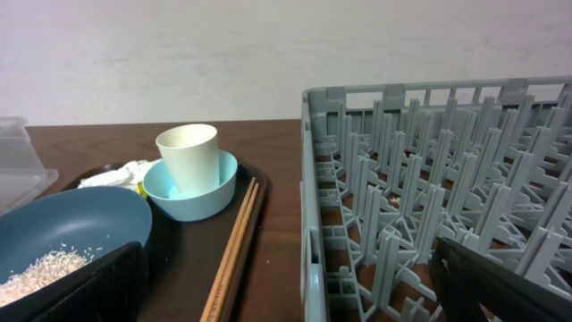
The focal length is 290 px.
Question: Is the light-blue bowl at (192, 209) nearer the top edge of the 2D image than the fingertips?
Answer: yes

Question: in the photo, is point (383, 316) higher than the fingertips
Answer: no

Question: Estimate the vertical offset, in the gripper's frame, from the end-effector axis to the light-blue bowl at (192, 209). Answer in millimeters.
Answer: 124 mm down

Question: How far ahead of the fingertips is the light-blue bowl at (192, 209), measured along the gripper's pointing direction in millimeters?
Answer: roughly 213 mm

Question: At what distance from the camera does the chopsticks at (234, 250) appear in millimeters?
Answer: roughly 310 mm

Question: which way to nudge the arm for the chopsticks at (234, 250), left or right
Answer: left

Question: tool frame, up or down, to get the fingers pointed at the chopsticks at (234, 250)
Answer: down

